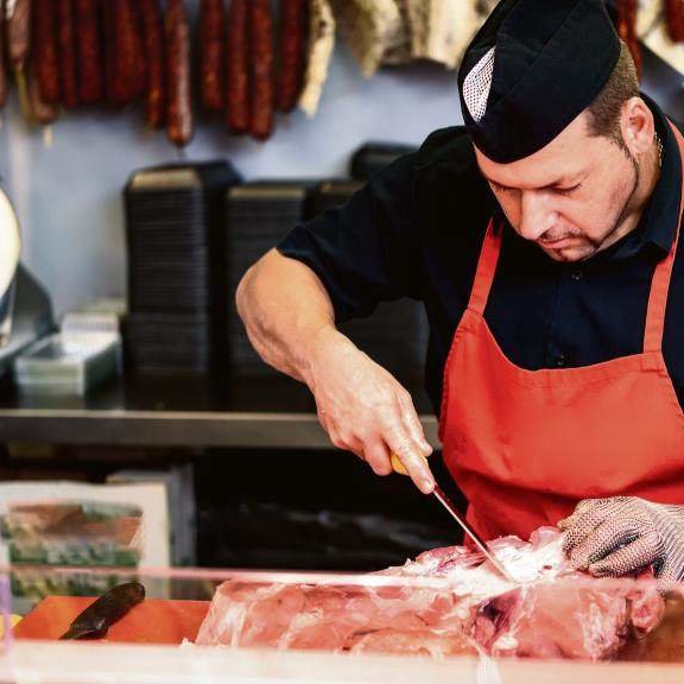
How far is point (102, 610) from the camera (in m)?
1.74
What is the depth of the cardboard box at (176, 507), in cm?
355.5
